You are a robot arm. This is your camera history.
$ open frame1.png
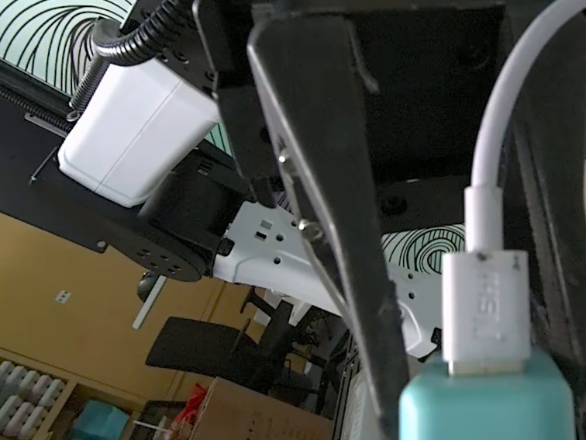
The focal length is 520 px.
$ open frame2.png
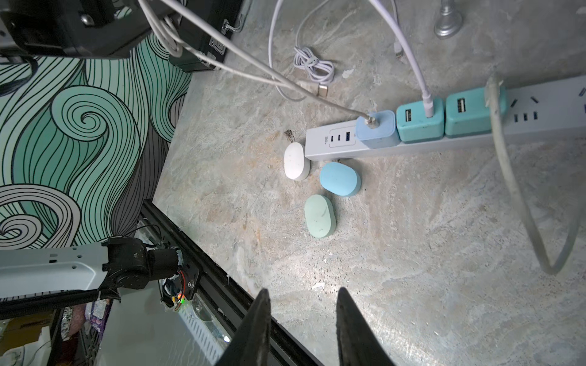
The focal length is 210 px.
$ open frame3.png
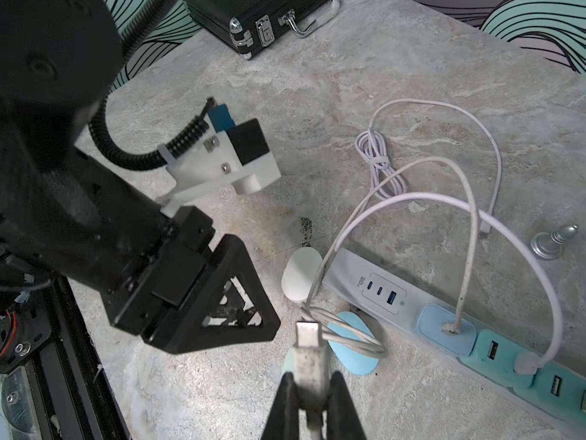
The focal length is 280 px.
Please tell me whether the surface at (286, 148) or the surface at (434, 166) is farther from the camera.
the surface at (286, 148)

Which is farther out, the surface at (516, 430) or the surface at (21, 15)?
the surface at (516, 430)

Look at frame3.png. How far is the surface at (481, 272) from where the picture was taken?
0.301m

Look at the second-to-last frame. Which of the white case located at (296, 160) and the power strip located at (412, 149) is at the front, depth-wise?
the power strip

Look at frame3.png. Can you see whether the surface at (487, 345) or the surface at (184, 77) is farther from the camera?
the surface at (184, 77)

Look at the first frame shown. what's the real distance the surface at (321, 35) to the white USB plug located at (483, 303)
0.063m

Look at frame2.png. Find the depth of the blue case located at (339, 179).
0.286m

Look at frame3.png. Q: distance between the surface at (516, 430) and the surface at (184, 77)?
0.660m

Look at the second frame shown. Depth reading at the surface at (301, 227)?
0.341m

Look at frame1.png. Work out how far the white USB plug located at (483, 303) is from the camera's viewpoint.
0.076m

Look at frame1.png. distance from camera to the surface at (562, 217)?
0.089m

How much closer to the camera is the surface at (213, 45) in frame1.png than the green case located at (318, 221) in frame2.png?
0.155m

